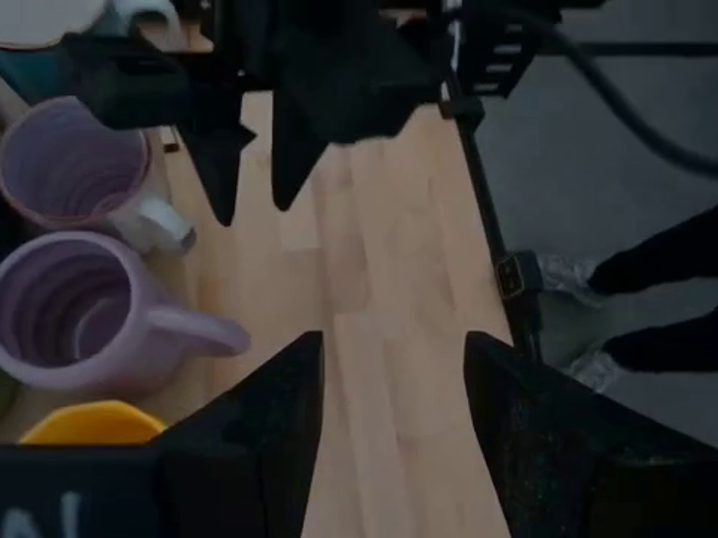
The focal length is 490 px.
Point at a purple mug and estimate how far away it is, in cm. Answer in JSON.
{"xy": [90, 331], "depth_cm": 33.6}
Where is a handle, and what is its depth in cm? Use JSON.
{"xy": [220, 336], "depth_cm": 27.6}
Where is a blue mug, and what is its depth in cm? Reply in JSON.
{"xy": [14, 29], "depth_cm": 28.8}
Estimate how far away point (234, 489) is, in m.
0.050
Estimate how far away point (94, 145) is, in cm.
31.6
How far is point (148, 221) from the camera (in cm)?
29.8
